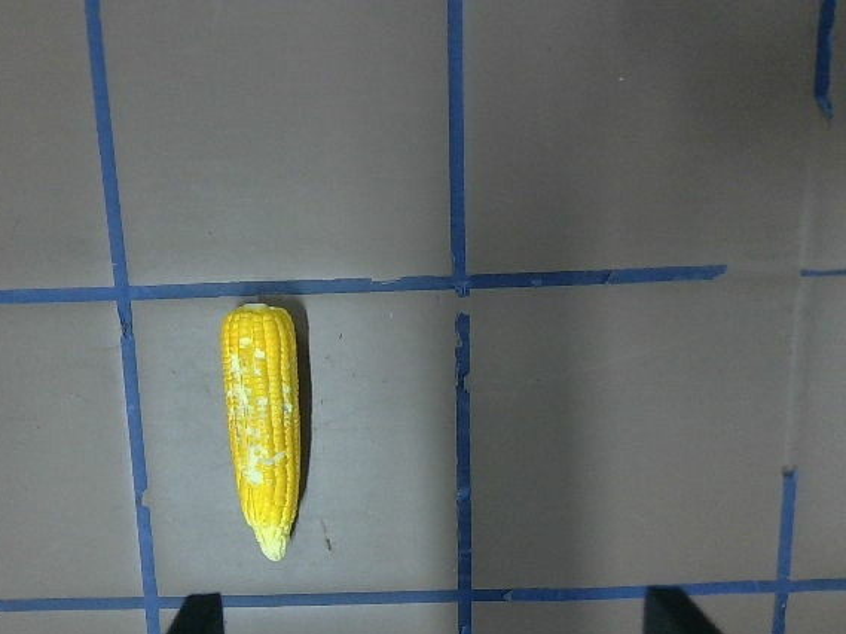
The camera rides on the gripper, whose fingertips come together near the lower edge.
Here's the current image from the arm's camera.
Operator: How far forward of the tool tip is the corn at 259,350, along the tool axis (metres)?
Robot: 0.283 m ahead.
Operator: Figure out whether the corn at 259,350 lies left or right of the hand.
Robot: Should be left.
